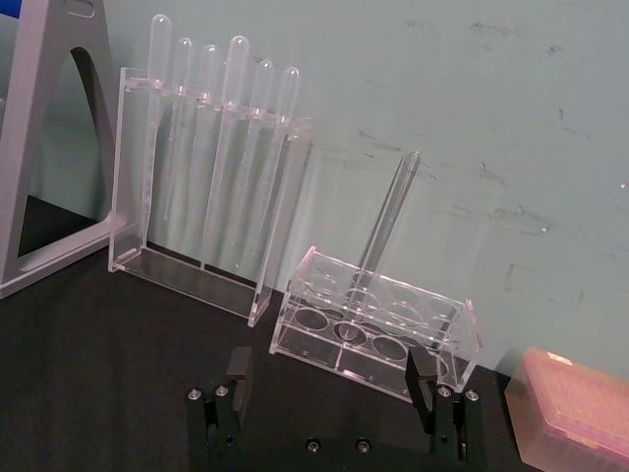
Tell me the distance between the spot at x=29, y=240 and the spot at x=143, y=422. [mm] Straight line: 255 mm.
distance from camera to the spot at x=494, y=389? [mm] 358 mm from the camera.
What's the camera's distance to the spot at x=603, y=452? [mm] I'd estimate 265 mm.
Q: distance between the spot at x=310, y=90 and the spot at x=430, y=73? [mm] The distance is about 102 mm.
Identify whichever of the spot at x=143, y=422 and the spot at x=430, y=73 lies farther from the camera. The spot at x=430, y=73 is further away.
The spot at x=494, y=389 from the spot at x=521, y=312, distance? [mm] Straight line: 77 mm.
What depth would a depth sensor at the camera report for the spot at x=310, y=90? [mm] 340 mm from the camera.
